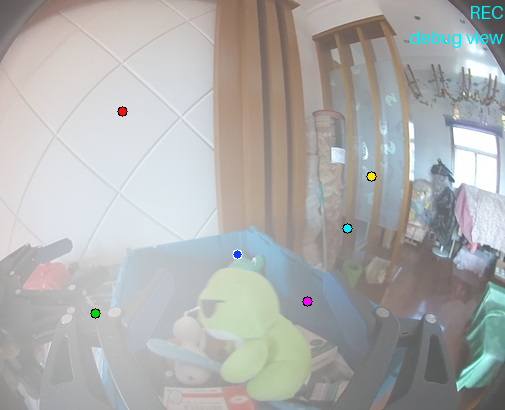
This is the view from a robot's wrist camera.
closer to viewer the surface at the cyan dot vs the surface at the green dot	The surface at the green dot.
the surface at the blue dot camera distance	61.1 centimeters.
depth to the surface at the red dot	59.9 centimeters.
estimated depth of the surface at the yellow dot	111.2 centimeters.
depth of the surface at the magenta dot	37.5 centimeters.
